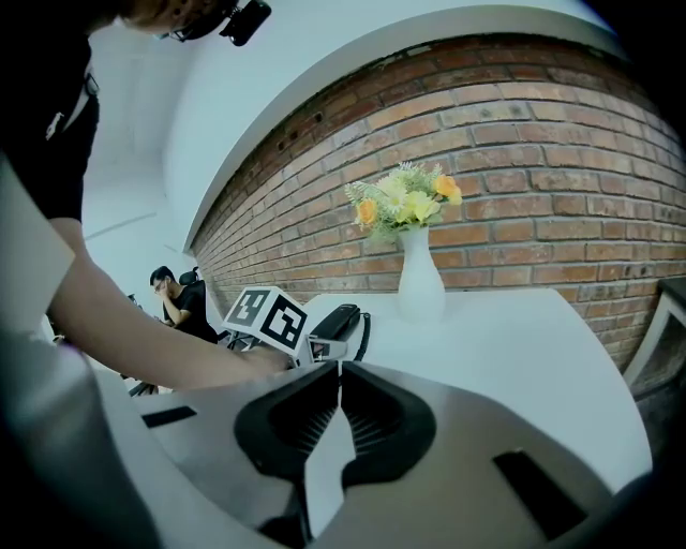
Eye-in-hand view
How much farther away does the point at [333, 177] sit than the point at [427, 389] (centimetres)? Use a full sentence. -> The point at [333, 177] is farther from the camera than the point at [427, 389] by 39.2cm.
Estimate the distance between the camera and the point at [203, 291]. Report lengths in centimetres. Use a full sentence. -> Relative to the camera, the point at [203, 291] sits at a depth of 117.1cm.
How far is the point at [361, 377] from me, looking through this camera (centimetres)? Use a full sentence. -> The estimated depth of the point at [361, 377] from the camera is 8.3cm.
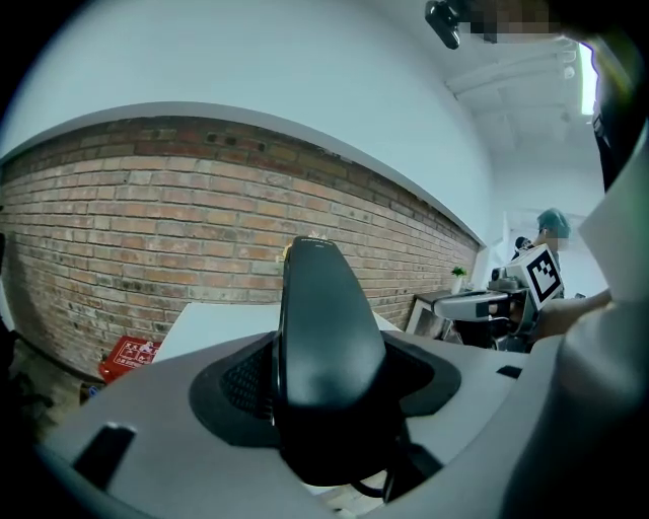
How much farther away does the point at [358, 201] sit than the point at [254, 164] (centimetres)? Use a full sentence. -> The point at [358, 201] is farther from the camera than the point at [254, 164] by 21.8cm.
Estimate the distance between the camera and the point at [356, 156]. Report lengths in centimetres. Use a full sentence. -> Relative to the camera, the point at [356, 156] sits at a depth of 55.3cm.
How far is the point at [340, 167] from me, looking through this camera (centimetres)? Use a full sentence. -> The estimated depth of the point at [340, 167] from the camera is 62.1cm.
